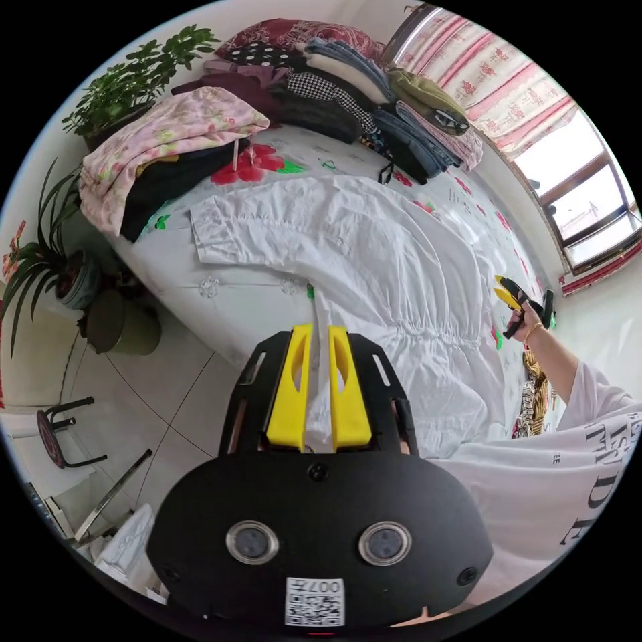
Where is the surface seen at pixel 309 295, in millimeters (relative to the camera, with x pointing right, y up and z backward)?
(-23, 51, -308)

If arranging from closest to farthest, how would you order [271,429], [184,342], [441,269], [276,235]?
[271,429], [276,235], [441,269], [184,342]

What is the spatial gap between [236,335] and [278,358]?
0.200m

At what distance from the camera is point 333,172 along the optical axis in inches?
16.41

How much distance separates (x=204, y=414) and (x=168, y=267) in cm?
101.4

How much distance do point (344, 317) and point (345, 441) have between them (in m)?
0.264

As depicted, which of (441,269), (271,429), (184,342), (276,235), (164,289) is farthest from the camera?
(184,342)

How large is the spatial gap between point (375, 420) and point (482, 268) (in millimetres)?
822

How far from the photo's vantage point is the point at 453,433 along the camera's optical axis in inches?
13.18

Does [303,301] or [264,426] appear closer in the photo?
[264,426]

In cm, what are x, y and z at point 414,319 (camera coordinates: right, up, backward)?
(18.9, 1.5, -36.8)

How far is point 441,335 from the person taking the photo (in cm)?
38.4

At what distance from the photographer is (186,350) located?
0.963m

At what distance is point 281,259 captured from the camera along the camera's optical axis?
30.8 centimetres

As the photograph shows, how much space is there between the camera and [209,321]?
0.257 m

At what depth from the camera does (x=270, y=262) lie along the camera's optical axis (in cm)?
30.0

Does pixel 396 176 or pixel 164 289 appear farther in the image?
pixel 396 176

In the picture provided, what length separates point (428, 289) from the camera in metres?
0.403

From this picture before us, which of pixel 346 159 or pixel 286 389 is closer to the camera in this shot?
pixel 286 389

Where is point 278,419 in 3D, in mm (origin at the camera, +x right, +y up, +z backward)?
(-18, -36, -66)

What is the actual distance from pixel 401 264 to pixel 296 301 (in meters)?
0.254

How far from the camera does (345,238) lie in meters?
0.365

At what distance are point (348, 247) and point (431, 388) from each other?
336mm
